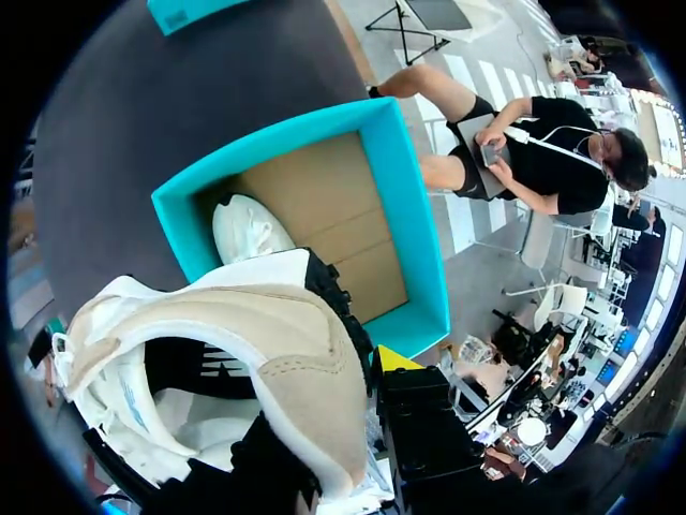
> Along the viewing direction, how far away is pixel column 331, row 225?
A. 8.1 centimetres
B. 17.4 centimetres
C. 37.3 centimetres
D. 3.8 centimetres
C. 37.3 centimetres
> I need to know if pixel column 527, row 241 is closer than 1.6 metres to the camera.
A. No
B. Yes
B. Yes
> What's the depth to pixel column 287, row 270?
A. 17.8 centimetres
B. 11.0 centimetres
B. 11.0 centimetres
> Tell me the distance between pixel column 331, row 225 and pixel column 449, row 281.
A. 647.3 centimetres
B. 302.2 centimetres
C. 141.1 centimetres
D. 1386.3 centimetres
C. 141.1 centimetres
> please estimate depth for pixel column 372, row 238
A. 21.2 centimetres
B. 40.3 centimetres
B. 40.3 centimetres
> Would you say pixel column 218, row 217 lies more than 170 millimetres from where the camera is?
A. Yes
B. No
A. Yes
